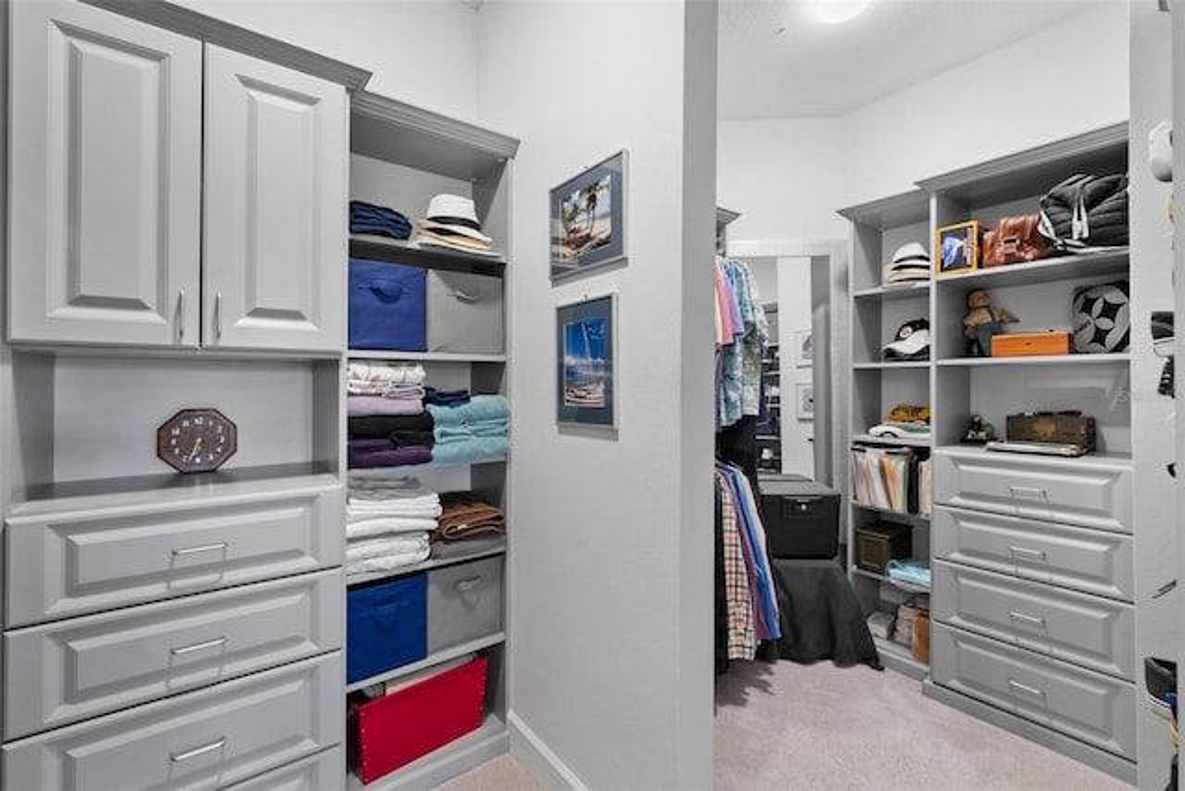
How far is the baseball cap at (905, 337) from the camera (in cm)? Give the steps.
Edge pixels: (882, 348), (930, 348)
True size ≈ 23.4 cm
Size in pixels = 930 - 882 = 48 px
Focal length ≈ 550 px
Distance = focal length × true size / size in pixels = 550 × 23.4 / 48 = 268.1 cm
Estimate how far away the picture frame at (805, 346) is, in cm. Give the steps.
Edge pixels: (804, 330), (804, 367)
True size ≈ 20.4 cm
Size in pixels = 367 - 330 = 37 px
Distance = focal length × true size / size in pixels = 550 × 20.4 / 37 = 303.2 cm
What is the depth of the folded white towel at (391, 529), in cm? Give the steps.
Edge pixels: (346, 531), (438, 522)
True size ≈ 29.3 cm
Size in pixels = √((438 - 346)² + (531 - 522)²) = 92 px
Distance = focal length × true size / size in pixels = 550 × 29.3 / 92 = 175.2 cm
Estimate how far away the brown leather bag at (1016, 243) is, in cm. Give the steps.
Edge pixels: (981, 252), (1050, 242)
True size ≈ 28.3 cm
Size in pixels = √((1050 - 981)² + (252 - 242)²) = 70 px
Distance = focal length × true size / size in pixels = 550 × 28.3 / 70 = 222.4 cm
